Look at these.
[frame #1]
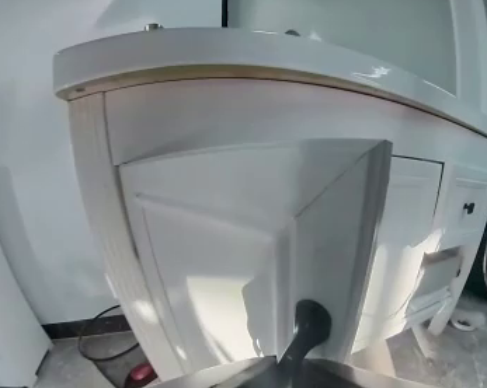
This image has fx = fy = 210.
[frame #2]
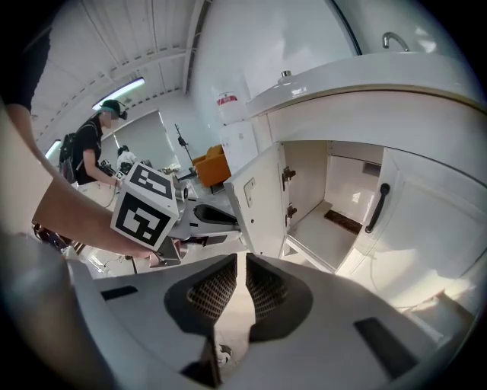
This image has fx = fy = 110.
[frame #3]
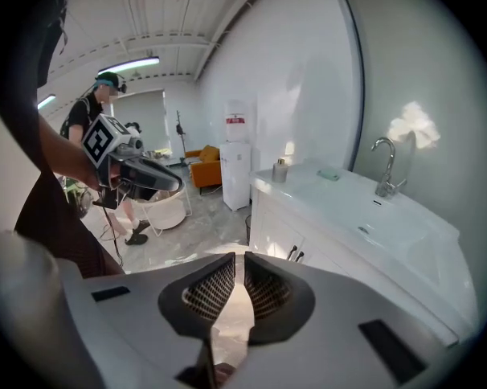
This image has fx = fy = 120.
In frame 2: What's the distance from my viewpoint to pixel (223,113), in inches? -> 40.5 in.
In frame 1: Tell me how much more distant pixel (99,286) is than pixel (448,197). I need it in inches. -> 15.0 in.
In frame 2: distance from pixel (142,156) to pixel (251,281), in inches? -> 178.0 in.
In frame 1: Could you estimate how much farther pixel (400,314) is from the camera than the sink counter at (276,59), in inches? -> 6.9 in.
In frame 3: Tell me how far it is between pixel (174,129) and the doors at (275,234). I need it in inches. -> 156.3 in.
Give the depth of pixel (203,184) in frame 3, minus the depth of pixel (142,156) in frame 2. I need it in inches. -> -38.5 in.
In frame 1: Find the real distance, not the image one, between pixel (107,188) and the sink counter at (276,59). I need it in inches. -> 9.9 in.
